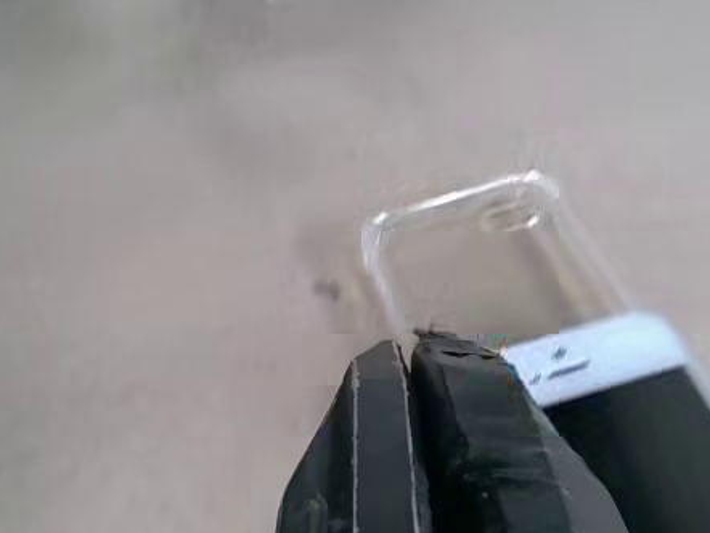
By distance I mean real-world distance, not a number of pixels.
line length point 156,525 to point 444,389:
9.7 cm
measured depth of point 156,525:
13.9 cm
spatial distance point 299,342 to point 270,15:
14.5 cm
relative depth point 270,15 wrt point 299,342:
8.3 cm
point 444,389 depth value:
7.2 cm
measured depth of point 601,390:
13.4 cm
